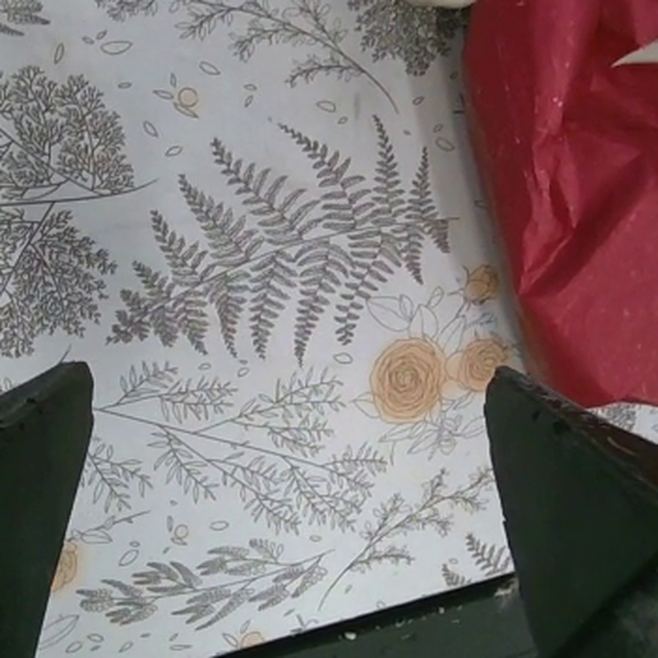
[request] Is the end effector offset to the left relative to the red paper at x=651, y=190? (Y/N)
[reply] Y
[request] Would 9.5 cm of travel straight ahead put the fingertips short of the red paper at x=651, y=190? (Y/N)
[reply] Y
